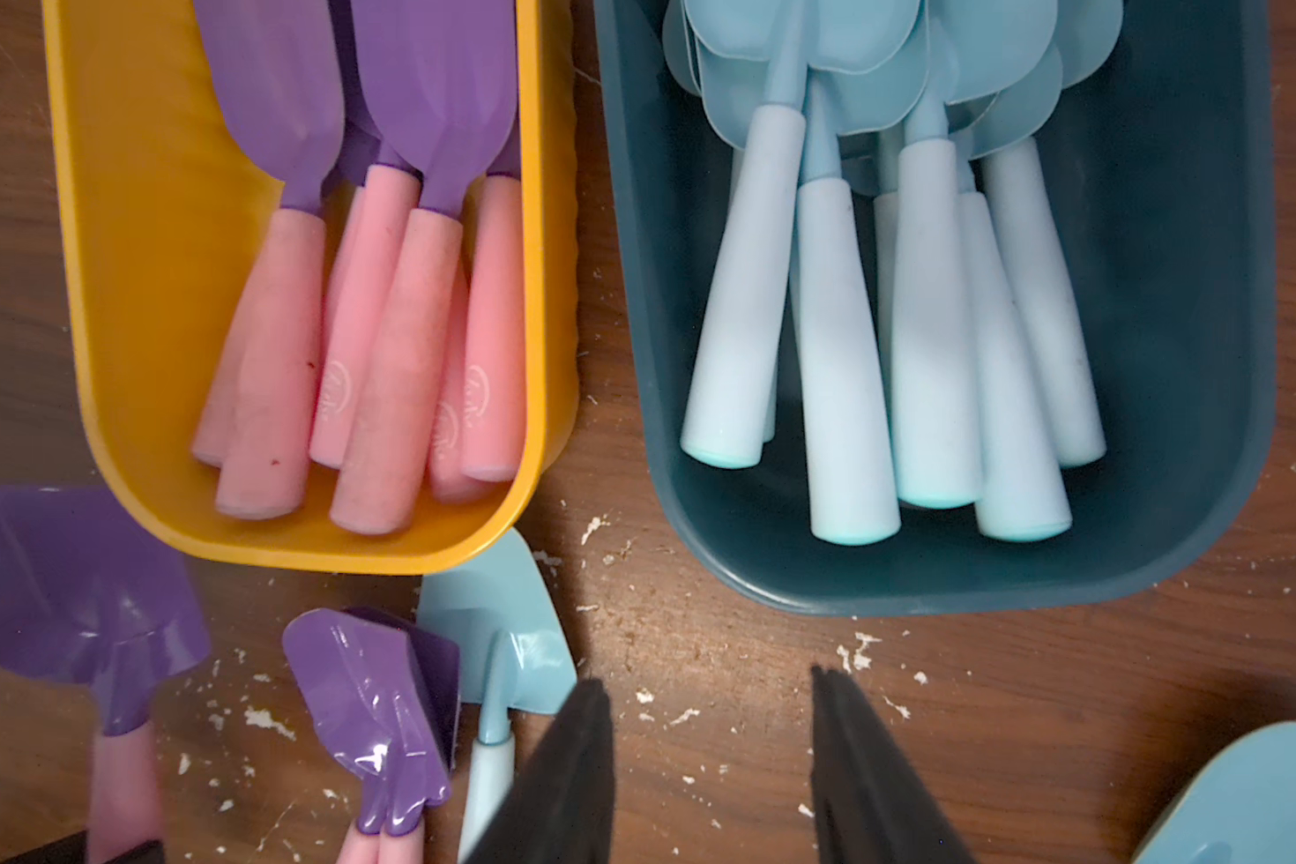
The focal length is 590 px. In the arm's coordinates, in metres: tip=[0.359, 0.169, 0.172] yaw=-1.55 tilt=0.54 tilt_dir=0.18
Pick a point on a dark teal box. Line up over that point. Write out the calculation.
Dark teal box: at (1191, 208)
Going straight down, the gripper lands at: (704, 572)
Gap right in the image ~ 0.140 m
Gap up in the image ~ 0.100 m
Image right, in the arm's axes = (cos(yaw), sin(yaw)) = (cos(-1.55), sin(-1.55)) = (0.021, -1.000)
Image up, in the arm's axes = (-sin(yaw), cos(yaw)) = (1.000, 0.021)
Move = gap right * image right + gap up * image up = 0.140 * (0.021, -1.000) + 0.100 * (1.000, 0.021) = (0.103, -0.138) m
Target = tip + move = (0.359, 0.169) + (0.103, -0.138) = (0.462, 0.031) m
Distance to move = sqrt(0.103**2 + (-0.138)**2) = 0.172 m
Lined up before the move (within 0.02 m)? 0.172 >= 0.02, so no
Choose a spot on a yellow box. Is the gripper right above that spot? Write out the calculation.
Yellow box: at (120, 208)
Going straight down, the gripper lands at: (704, 572)
Gap right in the image ~ -0.214 m
Gap up in the image ~ 0.113 m
Image right, in the arm's axes = (cos(yaw), sin(yaw)) = (cos(-1.55), sin(-1.55)) = (0.021, -1.000)
Image up, in the arm's axes = (-sin(yaw), cos(yaw)) = (1.000, 0.021)
Move = gap right * image right + gap up * image up = -0.214 * (0.021, -1.000) + 0.113 * (1.000, 0.021) = (0.109, 0.216) m
Target = tip + move = (0.359, 0.169) + (0.109, 0.216) = (0.468, 0.385) m
Distance to move = sqrt(0.109**2 + 0.216**2) = 0.242 m
Lined up (within 0.02 m)? 0.242 >= 0.02, so no
